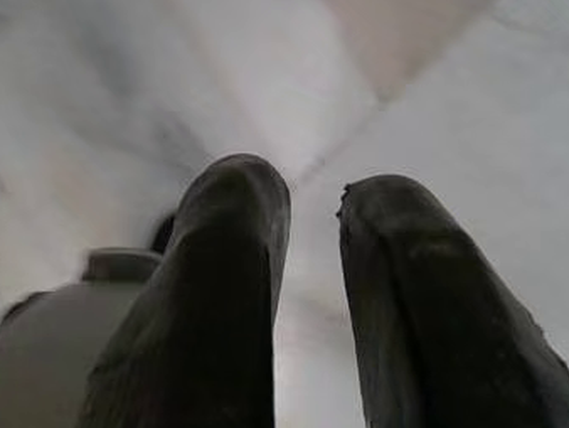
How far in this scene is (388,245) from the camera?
74mm

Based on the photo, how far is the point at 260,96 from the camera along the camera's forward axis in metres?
0.65

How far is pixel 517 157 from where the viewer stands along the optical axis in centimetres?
70.9

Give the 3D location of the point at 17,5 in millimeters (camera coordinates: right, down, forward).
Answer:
(-243, -188, 594)

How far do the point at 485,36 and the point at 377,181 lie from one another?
24.93 inches

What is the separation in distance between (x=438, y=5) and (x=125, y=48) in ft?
1.01

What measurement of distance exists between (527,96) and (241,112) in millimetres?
299

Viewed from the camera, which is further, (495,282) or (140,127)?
(140,127)

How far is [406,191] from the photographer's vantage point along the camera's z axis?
0.09 meters

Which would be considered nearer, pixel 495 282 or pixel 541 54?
pixel 495 282

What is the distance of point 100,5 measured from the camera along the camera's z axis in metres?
0.61

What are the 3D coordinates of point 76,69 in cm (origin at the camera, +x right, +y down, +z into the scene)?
(-19.3, -13.3, 61.2)

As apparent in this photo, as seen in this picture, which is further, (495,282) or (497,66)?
(497,66)

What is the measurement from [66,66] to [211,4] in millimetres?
146

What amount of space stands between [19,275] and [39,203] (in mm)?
72

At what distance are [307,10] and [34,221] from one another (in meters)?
0.33

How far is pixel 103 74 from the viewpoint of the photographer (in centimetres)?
61.6

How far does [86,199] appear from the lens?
0.64 metres

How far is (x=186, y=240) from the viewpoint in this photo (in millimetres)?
73

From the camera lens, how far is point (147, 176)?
2.105 feet

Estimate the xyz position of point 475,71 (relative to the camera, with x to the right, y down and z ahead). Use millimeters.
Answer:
(192, -144, 682)
